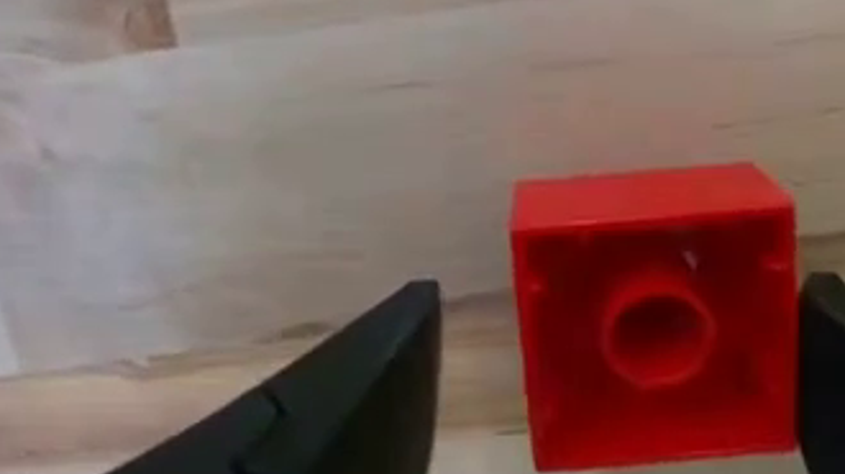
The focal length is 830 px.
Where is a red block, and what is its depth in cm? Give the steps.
Location: (649, 249)
Edges: (647, 171), (671, 460)
Apparent size = √((671 − 647)² + (460 − 171)²) = 290 px
True size ≈ 3.6 cm
Depth = focal length × true size / apparent size = 830 × 3.6 / 290 = 10.3 cm
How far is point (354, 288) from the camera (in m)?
0.118
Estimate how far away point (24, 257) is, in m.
0.117
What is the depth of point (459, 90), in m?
0.111
